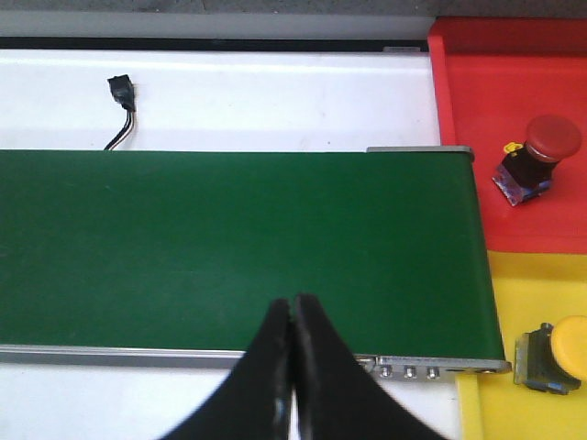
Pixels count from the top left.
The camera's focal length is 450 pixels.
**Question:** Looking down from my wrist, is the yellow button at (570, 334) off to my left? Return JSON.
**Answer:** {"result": false}

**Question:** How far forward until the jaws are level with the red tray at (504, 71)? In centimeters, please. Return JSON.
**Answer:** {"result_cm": 38.1}

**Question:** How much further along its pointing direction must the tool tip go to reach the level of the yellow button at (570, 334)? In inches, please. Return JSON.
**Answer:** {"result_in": 5.1}

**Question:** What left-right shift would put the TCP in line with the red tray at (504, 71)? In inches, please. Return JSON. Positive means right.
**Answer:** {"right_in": 8.3}

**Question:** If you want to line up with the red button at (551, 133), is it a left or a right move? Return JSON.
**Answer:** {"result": "right"}

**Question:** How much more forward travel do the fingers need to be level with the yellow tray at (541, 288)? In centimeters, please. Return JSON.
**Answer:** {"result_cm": 21.5}

